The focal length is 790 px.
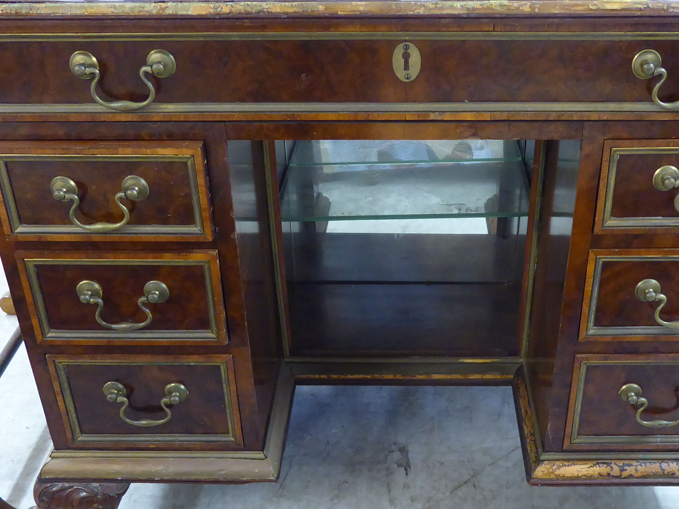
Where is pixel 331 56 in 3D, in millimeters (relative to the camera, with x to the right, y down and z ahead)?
(-9, -249, 998)

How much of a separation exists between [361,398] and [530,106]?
36.0 inches

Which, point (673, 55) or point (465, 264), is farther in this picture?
point (465, 264)

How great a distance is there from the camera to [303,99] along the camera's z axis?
3.38 feet

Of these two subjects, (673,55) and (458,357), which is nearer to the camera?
(673,55)

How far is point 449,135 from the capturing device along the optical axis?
40.9 inches

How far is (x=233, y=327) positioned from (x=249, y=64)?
0.41 m

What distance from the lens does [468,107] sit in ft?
3.32

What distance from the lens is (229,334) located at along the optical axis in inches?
48.3

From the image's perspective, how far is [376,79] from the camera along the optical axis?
3.31ft

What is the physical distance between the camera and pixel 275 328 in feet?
5.05

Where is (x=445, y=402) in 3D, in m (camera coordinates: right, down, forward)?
(0.23, 0.32, 1.71)

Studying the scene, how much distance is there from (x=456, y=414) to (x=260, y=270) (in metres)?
0.58

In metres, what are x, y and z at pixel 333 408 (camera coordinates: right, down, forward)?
(-0.01, 0.33, 1.72)

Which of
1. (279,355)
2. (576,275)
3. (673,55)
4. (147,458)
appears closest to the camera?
(673,55)

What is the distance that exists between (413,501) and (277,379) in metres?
0.35

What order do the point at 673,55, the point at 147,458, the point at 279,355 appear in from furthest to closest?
the point at 279,355 → the point at 147,458 → the point at 673,55

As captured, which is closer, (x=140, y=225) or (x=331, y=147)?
(x=140, y=225)

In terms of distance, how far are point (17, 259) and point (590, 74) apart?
0.83 meters

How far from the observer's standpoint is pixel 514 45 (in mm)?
967

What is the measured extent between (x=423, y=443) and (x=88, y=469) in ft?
2.12

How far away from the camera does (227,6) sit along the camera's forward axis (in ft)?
3.15

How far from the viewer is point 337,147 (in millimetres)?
1525
